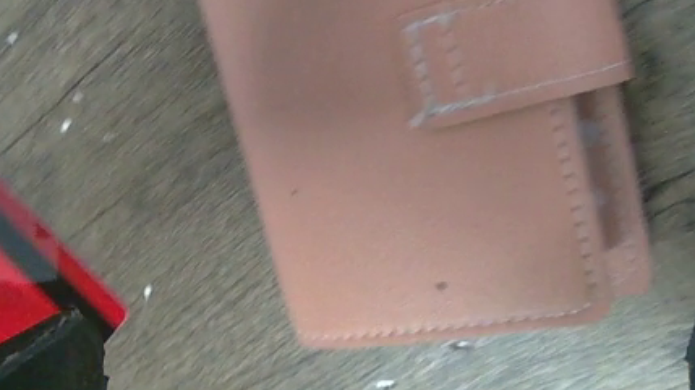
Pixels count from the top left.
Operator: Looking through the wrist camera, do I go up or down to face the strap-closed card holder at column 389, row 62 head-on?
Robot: up
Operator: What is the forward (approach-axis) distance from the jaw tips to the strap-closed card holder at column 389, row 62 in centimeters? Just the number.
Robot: 4.1
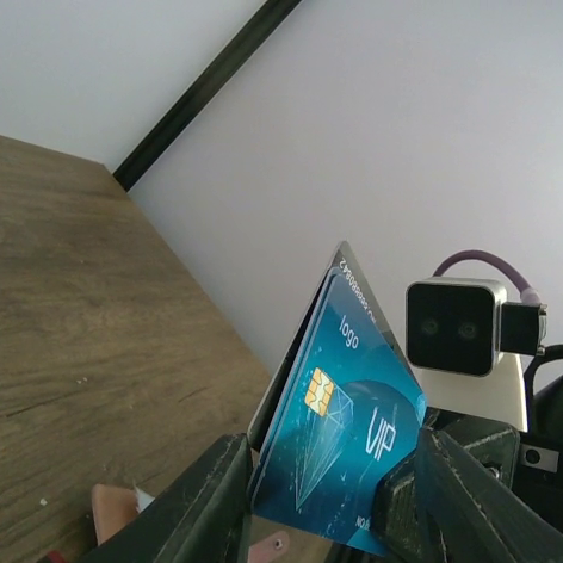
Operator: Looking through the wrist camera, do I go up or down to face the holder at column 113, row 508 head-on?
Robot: down
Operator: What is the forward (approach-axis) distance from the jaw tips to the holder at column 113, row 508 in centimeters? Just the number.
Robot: 17.8
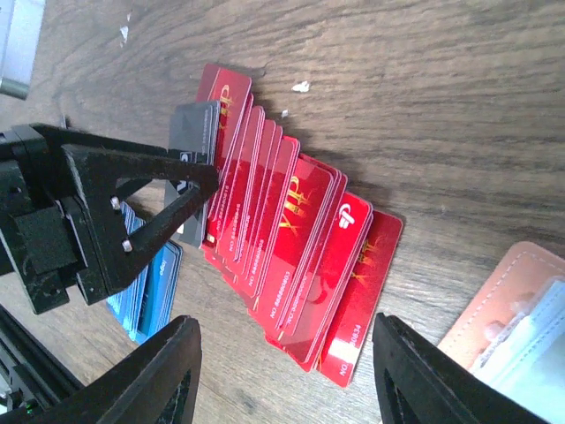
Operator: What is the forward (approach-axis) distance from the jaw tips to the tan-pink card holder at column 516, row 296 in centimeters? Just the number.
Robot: 2.5
